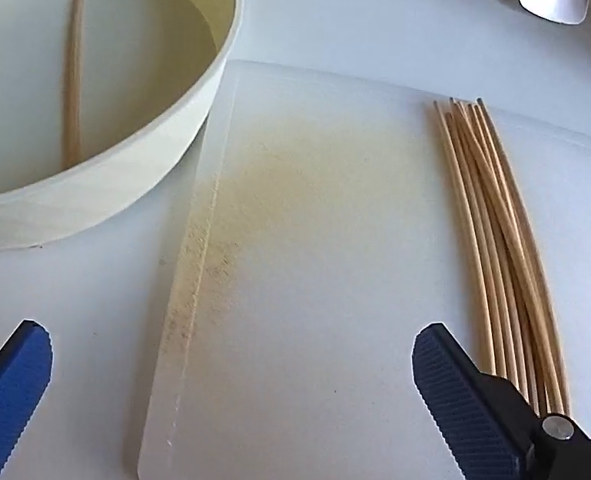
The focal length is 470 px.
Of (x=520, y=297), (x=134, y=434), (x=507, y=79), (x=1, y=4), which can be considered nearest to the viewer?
(x=134, y=434)

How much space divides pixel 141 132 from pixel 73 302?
10.1 centimetres

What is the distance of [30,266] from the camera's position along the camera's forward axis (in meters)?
0.229

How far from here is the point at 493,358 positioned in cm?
23.7

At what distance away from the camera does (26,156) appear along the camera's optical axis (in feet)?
0.768

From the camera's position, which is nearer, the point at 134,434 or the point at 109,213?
the point at 134,434

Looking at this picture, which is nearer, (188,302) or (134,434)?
(134,434)

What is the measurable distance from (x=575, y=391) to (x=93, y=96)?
35.0cm

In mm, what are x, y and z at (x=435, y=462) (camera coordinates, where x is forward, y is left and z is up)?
(215, -74, -114)

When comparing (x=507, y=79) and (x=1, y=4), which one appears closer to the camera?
(x=1, y=4)

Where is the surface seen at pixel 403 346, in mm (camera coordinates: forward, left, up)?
(239, -57, -56)

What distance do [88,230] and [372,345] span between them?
0.165 meters

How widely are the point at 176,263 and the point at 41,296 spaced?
3.01 inches

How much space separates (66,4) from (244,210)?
21.6 cm

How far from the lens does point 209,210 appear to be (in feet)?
0.834

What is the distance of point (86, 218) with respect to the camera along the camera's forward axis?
0.725 feet

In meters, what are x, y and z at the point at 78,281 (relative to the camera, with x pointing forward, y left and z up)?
(0.231, 0.114, -0.024)

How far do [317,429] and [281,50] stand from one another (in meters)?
0.260

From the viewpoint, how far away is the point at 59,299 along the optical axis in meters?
0.225

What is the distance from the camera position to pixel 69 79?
0.262 m

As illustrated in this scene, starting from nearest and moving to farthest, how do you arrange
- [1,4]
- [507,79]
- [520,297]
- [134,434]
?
[134,434] → [520,297] → [1,4] → [507,79]

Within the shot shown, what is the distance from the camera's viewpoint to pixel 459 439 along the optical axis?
9.0 cm

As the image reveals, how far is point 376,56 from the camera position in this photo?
346 mm
